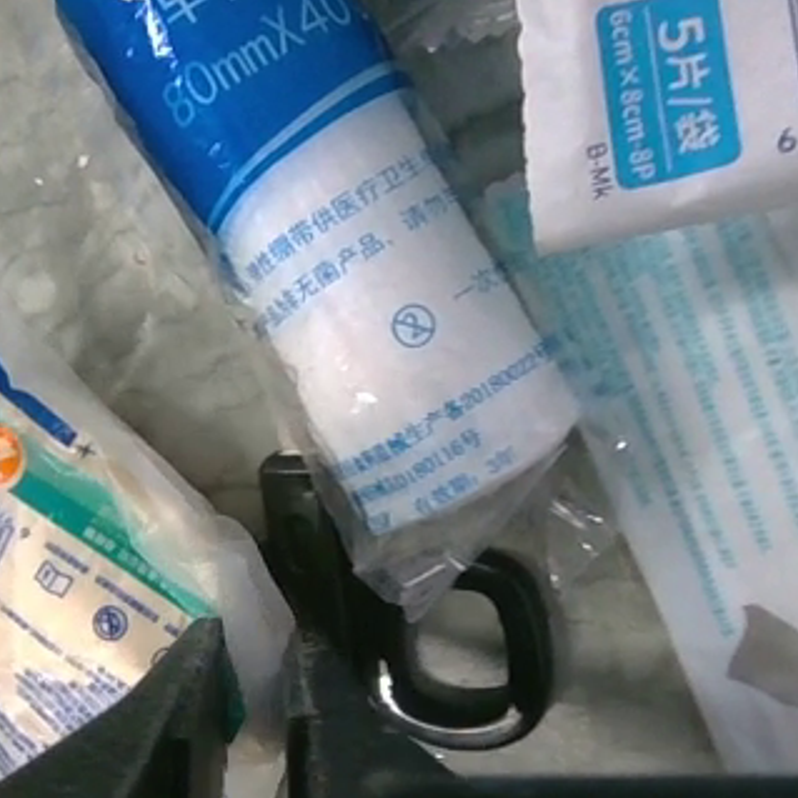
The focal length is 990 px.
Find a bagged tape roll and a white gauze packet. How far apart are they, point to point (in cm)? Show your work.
Bagged tape roll: at (236, 51), depth ≈ 10.4 cm
White gauze packet: at (714, 76), depth ≈ 8.4 cm
Gap across the image ≈ 4.4 cm
Depth gap = 10.4 - 8.4 = 2.0 cm
Total distance = sqrt(gap across the image^2 + depth gap^2) = sqrt(4.4^2 + 2.0^2) = 4.8 cm
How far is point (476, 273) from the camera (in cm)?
10.8
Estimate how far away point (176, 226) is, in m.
0.156
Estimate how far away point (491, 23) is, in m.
0.114
